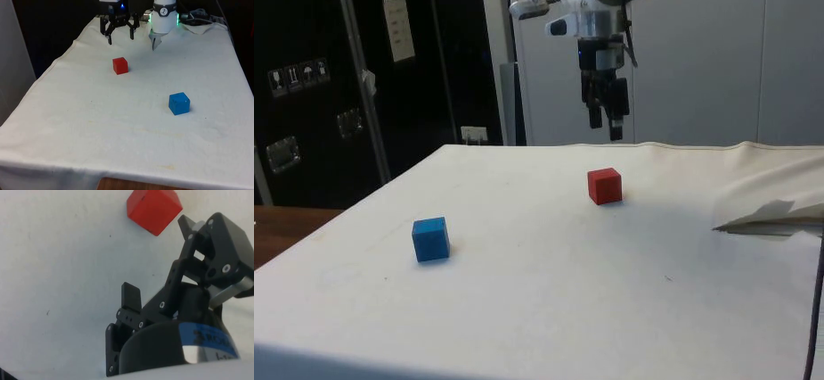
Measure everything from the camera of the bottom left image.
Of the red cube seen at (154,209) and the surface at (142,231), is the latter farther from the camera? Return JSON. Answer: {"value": true}
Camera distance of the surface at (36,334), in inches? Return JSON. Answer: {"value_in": 20.9}
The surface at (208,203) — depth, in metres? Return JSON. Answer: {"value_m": 0.337}
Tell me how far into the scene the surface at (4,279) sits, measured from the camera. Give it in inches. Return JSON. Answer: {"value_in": 16.7}
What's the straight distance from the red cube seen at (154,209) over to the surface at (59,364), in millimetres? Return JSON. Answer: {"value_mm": 473}
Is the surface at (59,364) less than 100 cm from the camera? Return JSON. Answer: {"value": true}
